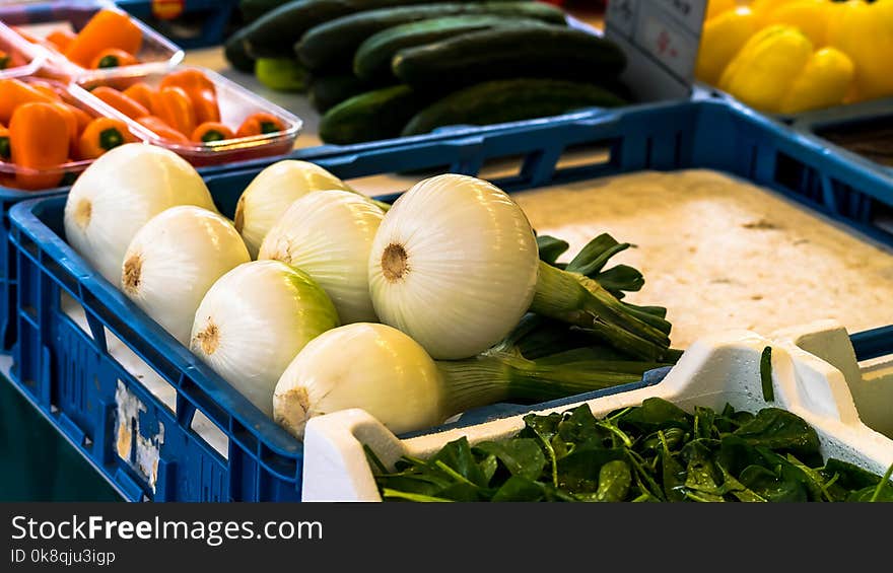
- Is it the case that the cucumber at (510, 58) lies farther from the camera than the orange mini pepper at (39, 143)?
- Yep
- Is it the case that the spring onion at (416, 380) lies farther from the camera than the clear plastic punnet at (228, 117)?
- Nope
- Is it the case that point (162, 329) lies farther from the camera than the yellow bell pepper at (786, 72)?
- Nope
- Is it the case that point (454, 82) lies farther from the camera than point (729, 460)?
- Yep
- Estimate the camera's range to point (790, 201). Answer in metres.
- About 1.49 m
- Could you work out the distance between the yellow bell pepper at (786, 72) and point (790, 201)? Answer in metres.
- About 0.12 m
